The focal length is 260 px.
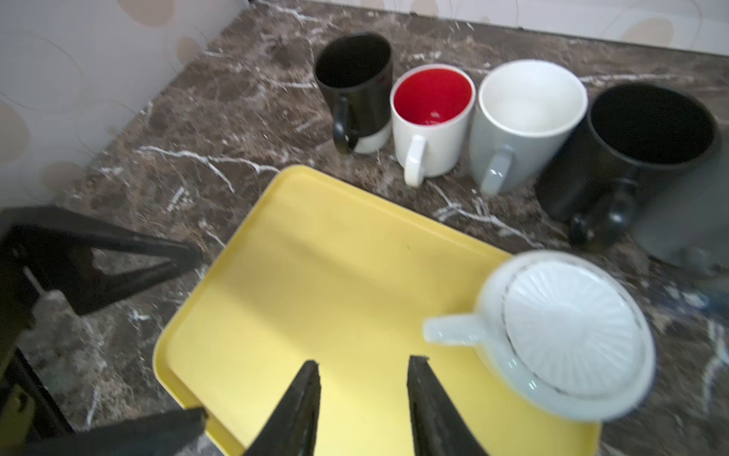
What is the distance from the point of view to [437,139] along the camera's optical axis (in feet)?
0.834

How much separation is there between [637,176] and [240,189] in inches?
16.27

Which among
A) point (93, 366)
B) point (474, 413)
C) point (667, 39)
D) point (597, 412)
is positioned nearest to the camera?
point (597, 412)

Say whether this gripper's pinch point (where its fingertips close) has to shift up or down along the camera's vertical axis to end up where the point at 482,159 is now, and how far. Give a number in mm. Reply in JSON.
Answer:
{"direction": "up", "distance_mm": 109}

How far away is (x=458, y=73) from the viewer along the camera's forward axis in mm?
267

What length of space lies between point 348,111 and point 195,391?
0.311 metres

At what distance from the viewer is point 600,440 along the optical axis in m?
0.195

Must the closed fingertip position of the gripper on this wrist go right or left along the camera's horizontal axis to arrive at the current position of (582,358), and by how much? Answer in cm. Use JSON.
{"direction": "right", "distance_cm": 12.5}

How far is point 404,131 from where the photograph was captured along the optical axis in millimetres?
260

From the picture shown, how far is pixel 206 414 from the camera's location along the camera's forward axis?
4.23 inches

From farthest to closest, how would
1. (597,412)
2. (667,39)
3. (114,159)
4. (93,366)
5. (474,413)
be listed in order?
(114,159) → (667,39) → (93,366) → (474,413) → (597,412)

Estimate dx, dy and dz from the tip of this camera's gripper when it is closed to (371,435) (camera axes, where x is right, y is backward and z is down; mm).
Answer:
(8, -124, 119)

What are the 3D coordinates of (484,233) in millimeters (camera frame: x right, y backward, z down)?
(130, -276, 8)

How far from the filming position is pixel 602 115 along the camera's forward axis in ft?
0.727

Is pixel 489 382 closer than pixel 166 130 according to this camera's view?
Yes

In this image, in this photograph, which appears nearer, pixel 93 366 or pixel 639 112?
pixel 639 112

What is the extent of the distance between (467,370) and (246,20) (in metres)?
0.721

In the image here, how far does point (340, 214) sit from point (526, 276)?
0.203 m

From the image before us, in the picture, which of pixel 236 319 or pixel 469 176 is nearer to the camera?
pixel 236 319

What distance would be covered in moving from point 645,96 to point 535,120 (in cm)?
7.6

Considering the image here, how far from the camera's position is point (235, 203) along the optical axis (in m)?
0.351

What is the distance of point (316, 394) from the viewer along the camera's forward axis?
0.291 ft

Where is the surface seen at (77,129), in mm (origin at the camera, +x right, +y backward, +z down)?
(-519, -459, -163)

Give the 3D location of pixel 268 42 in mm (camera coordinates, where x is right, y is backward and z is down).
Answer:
(-190, -503, -338)

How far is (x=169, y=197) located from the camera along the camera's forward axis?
376 millimetres

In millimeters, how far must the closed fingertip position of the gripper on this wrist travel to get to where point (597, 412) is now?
137

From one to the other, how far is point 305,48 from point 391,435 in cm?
55.6
